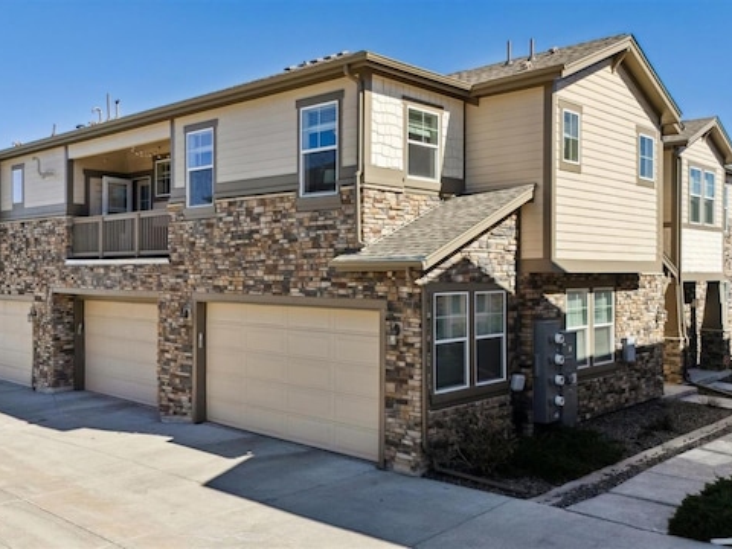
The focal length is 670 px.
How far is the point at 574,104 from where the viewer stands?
12.0 m

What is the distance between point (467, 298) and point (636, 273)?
18.2ft

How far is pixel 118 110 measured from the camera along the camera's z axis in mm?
18456

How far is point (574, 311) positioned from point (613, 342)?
1.82m

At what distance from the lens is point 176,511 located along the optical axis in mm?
8452

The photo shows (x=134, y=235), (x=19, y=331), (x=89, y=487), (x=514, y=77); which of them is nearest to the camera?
(x=89, y=487)

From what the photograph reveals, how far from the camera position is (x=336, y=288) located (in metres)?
11.0

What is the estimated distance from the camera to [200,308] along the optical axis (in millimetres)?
13736

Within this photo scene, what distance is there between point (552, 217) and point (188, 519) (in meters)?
7.39

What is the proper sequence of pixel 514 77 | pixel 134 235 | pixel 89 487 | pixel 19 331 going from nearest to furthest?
pixel 89 487, pixel 514 77, pixel 134 235, pixel 19 331

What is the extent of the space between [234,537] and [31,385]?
1346 cm

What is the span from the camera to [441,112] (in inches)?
472

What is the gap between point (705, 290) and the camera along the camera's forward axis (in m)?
20.3

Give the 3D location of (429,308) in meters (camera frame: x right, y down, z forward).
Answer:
(0.94, 0.51, 9.94)

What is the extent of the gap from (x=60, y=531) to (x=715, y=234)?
60.2 ft

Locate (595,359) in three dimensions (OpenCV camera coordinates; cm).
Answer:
(467, 172, 1374)

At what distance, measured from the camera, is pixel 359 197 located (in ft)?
34.7

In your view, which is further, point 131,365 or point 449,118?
point 131,365

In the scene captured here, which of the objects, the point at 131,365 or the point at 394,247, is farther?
the point at 131,365

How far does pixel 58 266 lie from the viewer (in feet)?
58.1

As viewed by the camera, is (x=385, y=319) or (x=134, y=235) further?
(x=134, y=235)

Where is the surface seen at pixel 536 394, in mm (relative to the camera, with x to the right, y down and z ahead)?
(2970, 2091, 11776)

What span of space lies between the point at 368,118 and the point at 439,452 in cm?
529
